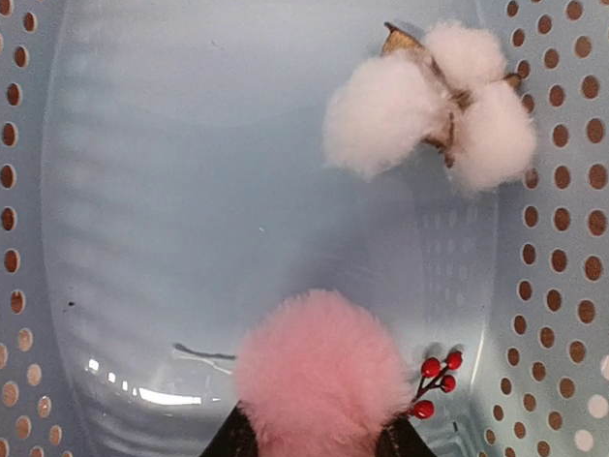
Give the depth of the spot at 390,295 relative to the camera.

122 mm

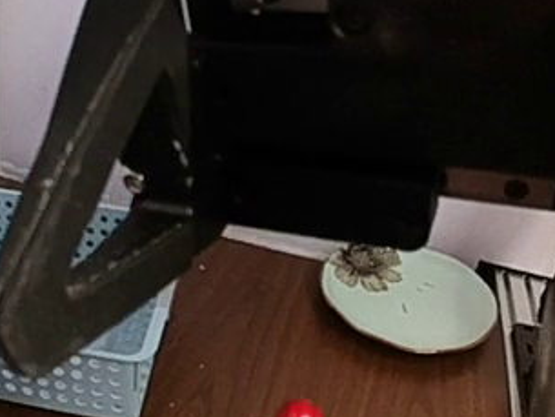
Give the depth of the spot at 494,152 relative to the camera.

126 mm

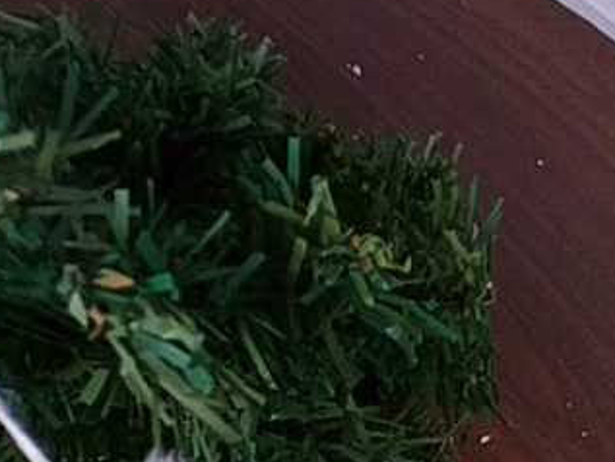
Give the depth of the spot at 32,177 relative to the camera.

80 mm

